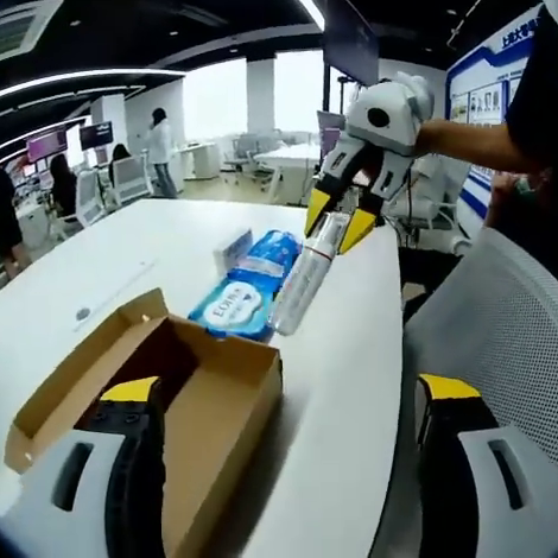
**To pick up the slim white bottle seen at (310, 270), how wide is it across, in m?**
approx. 0.03 meters

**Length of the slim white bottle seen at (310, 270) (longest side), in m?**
approx. 0.12 meters

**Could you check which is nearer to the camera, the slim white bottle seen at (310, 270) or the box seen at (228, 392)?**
the slim white bottle

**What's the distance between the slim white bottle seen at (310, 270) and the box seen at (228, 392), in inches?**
approx. 8 inches

